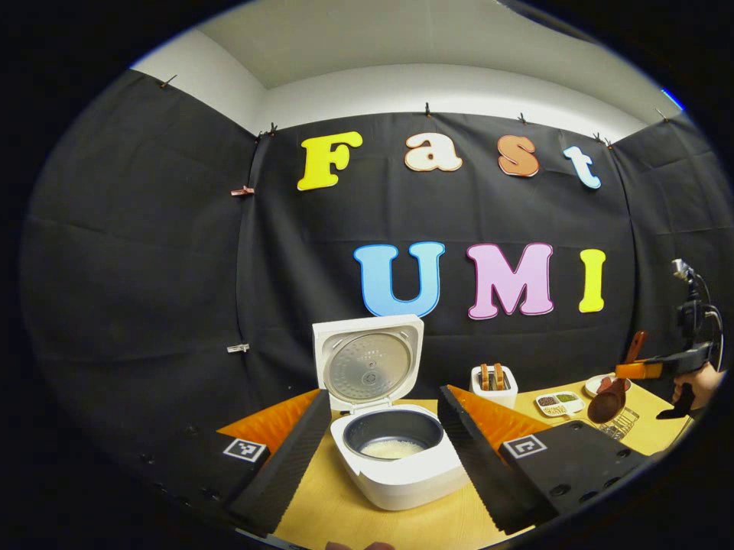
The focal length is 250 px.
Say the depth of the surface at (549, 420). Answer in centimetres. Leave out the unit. 43.8
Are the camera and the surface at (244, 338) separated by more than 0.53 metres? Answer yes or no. Yes
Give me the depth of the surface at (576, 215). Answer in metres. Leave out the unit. 0.733
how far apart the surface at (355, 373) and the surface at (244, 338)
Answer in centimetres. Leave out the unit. 65.4
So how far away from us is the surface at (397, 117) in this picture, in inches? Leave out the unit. 36.4
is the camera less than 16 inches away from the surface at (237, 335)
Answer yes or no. No
